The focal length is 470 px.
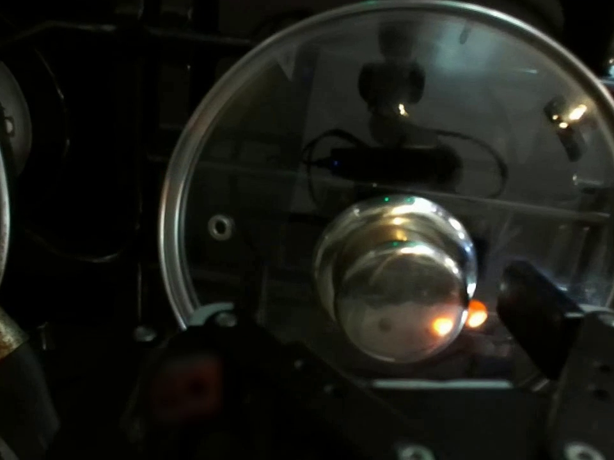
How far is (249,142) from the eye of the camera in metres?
0.192

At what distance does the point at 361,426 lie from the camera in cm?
7.5

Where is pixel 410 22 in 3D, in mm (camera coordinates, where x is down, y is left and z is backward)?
(-74, -36, -168)

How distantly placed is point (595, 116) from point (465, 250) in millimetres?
70

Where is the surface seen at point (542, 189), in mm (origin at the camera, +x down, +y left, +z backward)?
(-16, -95, -193)

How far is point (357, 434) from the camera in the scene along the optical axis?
7.3 centimetres

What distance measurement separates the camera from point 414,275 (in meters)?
0.157

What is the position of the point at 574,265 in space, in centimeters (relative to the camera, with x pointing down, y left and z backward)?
(1.5, -11.3, -20.2)

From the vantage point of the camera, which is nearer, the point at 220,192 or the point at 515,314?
the point at 515,314

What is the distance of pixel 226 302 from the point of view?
0.216 m

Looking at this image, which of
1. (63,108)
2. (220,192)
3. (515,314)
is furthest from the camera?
(63,108)

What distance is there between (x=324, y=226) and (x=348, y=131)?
1.64 inches

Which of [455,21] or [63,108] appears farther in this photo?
[63,108]

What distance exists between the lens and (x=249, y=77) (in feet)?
0.580

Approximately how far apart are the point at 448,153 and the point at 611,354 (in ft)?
0.352

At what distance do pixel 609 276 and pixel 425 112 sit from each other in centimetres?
10.4

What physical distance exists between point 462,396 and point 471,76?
0.127 m

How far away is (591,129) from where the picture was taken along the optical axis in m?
0.180

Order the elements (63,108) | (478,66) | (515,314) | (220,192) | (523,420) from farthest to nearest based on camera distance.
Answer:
(63,108), (220,192), (478,66), (515,314), (523,420)

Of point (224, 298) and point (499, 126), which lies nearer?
point (499, 126)

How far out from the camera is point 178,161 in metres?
0.189

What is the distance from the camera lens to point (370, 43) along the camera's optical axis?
17.3 centimetres

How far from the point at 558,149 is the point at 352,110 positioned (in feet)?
0.268
